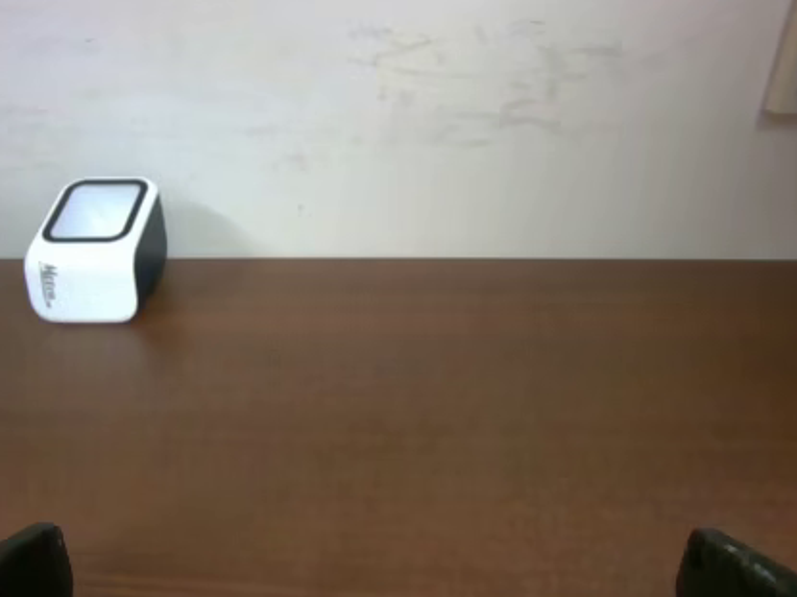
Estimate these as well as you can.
[INFO] estimated width of the white barcode scanner at 96,254: 4.4 in
[INFO] the white barcode scanner at 96,254 camera range: 19.4 in
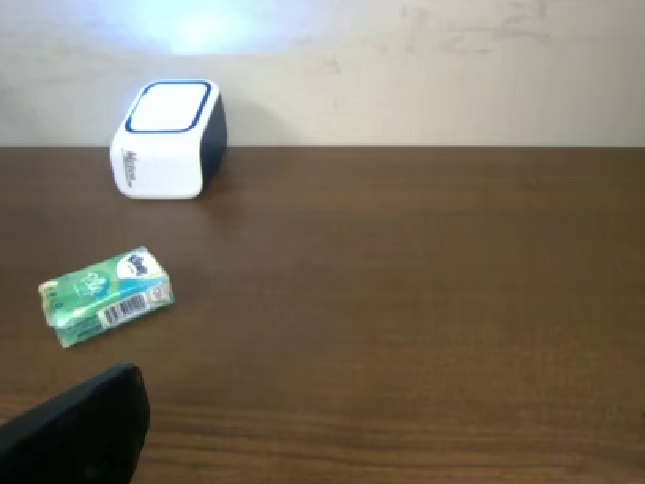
[INFO] estimated width of the teal packet at 103,295: 1.8 in
[INFO] the teal packet at 103,295 camera range: 13.5 in
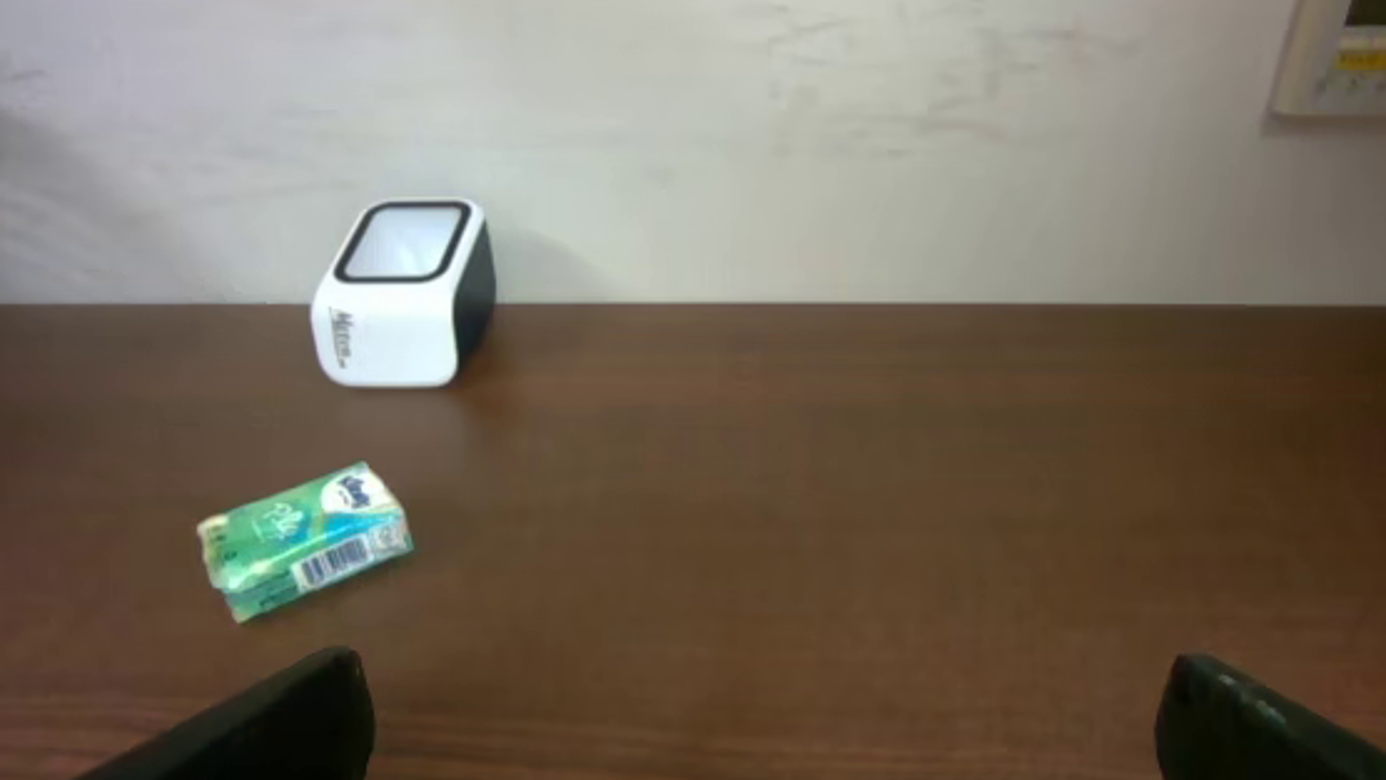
[INFO] the teal packet at 300,539 camera range: 13.5 in
